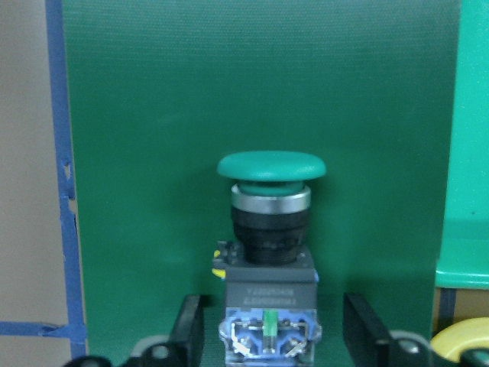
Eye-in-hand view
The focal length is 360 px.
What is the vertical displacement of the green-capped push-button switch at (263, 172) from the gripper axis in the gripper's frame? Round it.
Seen from the wrist camera, the green-capped push-button switch at (263, 172) sits off the gripper axis vertically, at 7 cm up.

